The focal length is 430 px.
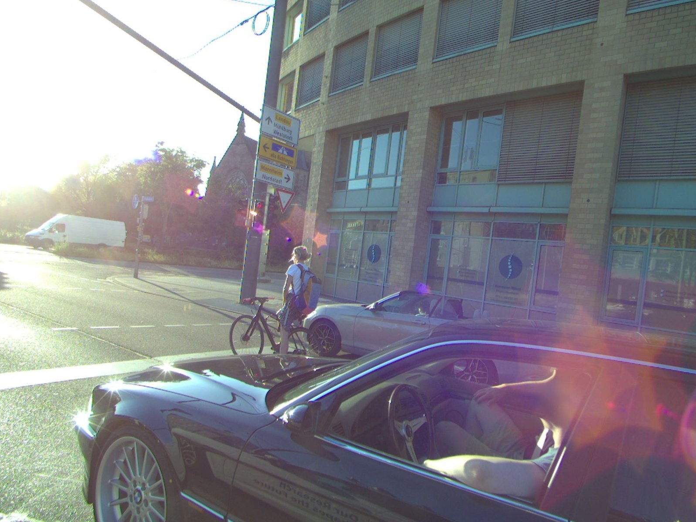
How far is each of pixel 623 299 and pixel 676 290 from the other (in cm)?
112

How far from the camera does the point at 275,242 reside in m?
76.8

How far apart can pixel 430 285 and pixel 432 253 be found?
1.06 meters

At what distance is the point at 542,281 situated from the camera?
482 inches

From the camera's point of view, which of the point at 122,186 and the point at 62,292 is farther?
the point at 122,186

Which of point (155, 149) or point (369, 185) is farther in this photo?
point (155, 149)

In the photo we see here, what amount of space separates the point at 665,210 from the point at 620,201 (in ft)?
3.32

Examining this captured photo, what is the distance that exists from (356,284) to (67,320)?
428 inches

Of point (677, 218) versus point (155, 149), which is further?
point (155, 149)

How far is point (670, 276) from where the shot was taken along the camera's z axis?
1048 centimetres

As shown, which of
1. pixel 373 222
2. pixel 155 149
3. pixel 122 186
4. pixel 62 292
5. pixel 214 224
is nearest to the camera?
pixel 62 292

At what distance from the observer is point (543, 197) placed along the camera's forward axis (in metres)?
12.4

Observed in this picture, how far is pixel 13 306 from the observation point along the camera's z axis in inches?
327

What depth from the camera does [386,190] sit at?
16.4 meters

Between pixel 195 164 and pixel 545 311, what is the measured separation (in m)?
65.1

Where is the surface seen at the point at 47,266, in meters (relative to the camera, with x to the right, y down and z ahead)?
(-12.91, 0.24, 18.54)

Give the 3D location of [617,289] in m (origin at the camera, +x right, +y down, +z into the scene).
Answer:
(7.01, 0.70, 11.13)

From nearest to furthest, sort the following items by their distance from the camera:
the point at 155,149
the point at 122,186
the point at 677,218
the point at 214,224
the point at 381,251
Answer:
the point at 677,218
the point at 381,251
the point at 155,149
the point at 214,224
the point at 122,186

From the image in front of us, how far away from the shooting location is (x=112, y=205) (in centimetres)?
7232

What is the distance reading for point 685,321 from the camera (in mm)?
10223

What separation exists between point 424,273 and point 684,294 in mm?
7107

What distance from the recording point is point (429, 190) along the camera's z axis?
1465 centimetres

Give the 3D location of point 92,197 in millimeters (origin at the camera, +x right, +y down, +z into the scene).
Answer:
(-47228, -11265, 80094)
